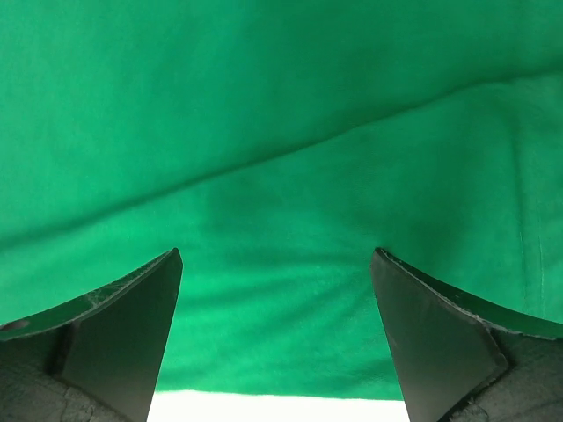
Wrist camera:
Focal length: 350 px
[INFO] gripper advance to level with the green cloth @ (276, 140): 3.1 centimeters
